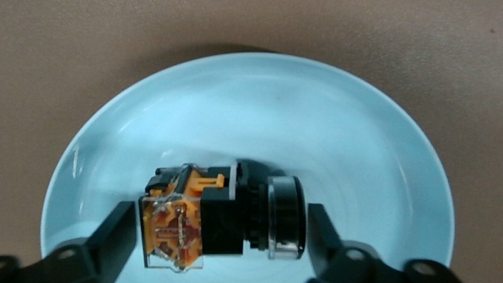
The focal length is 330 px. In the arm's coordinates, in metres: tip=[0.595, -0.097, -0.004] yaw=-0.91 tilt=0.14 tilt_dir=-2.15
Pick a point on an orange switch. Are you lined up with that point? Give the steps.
Orange switch: at (213, 220)
Where the gripper would land: (221, 221)
Gap right in the picture ≈ -0.001 m
Gap up in the picture ≈ 0.021 m
Picture right, in the arm's axes = (cos(yaw), sin(yaw)) = (cos(-0.91), sin(-0.91)) = (0.614, -0.790)
Picture up, in the arm's axes = (-sin(yaw), cos(yaw)) = (0.790, 0.614)
Move = gap right × picture right + gap up × picture up = -0.001 × (0.614, -0.790) + 0.021 × (0.790, 0.614) = (0.016, 0.014) m
New position = tip + move = (0.595, -0.097) + (0.016, 0.014) = (0.611, -0.083) m
Distance to move = √(0.016² + 0.014²) = 0.021 m
Lined up (within 0.02 m)? 0.021 ≥ 0.02, so no
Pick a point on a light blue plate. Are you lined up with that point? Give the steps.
Light blue plate: at (263, 106)
Where the gripper would land: (221, 221)
Gap right in the picture ≈ 0.021 m
Gap up in the picture ≈ 0.062 m
Picture right, in the arm's axes = (cos(yaw), sin(yaw)) = (cos(-0.91), sin(-0.91)) = (0.614, -0.790)
Picture up, in the arm's axes = (-sin(yaw), cos(yaw)) = (0.790, 0.614)
Move = gap right × picture right + gap up × picture up = 0.021 × (0.614, -0.790) + 0.062 × (0.790, 0.614) = (0.062, 0.021) m
New position = tip + move = (0.595, -0.097) + (0.062, 0.021) = (0.657, -0.076) m
Distance to move = √(0.062² + 0.021²) = 0.065 m
Lined up (within 0.02 m)? 0.065 ≥ 0.02, so no
